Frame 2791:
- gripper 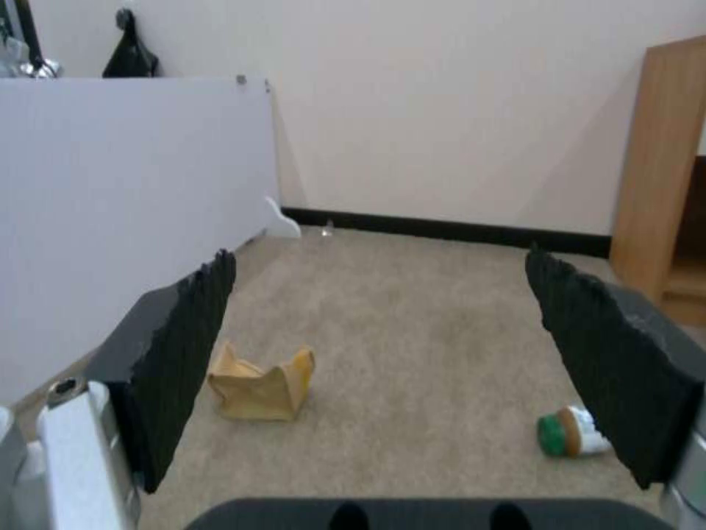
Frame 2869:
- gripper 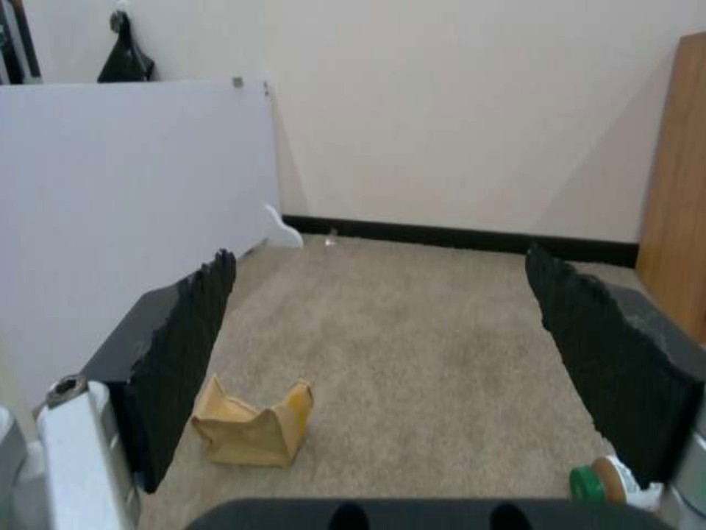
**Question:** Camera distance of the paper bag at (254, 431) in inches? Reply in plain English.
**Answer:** 19.1 in, roughly.

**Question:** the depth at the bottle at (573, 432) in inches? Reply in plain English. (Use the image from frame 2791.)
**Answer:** 19.3 in.

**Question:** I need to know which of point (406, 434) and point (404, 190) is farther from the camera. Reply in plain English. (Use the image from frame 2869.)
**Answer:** point (404, 190)

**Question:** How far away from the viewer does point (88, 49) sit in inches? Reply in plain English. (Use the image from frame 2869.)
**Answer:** I'd say 57.6 in.

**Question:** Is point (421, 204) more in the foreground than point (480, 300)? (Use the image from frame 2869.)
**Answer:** No.

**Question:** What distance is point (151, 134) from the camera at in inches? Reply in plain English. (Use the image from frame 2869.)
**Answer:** 31.0 in, roughly.

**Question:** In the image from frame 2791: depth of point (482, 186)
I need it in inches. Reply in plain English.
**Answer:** 44.2 in from the camera.

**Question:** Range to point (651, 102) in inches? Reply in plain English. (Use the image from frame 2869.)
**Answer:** It's 34.1 in away.

